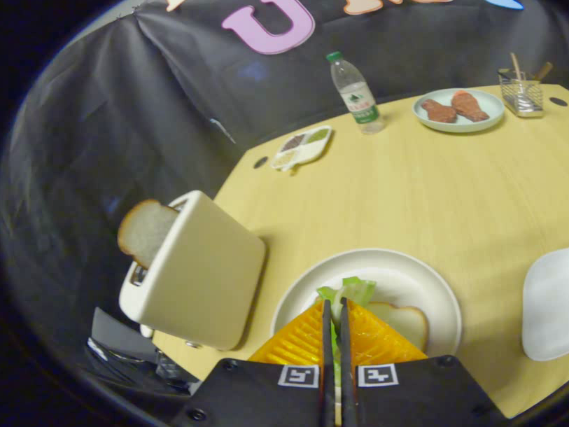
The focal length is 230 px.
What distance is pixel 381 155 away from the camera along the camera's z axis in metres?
0.42

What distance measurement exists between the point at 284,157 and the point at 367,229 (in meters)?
0.39

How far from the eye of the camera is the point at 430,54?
1.426ft

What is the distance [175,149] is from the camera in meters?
0.85

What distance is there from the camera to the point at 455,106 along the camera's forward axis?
1.157 feet

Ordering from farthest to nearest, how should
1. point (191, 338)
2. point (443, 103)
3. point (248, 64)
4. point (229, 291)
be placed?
point (248, 64)
point (443, 103)
point (229, 291)
point (191, 338)

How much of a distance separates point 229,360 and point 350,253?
22.0 cm

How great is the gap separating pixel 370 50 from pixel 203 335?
2.943 feet

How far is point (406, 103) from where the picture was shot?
0.52 metres

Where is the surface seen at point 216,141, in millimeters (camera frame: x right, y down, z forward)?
(-322, -367, 966)

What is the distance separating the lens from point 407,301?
0.655 ft

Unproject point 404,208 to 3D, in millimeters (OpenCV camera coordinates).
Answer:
(174, -8, 301)

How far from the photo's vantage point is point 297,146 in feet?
2.05

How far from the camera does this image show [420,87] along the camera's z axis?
55.1cm

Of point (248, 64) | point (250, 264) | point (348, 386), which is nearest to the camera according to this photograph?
point (348, 386)

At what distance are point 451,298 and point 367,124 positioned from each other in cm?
45.8

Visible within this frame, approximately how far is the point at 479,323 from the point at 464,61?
2.682ft

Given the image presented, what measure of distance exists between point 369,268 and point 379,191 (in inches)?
6.54

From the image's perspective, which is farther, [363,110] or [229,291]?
[363,110]

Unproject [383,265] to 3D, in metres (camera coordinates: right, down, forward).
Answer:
(0.114, 0.071, 0.243)

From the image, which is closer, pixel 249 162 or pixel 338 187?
pixel 338 187

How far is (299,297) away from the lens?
0.27m

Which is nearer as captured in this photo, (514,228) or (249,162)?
(514,228)
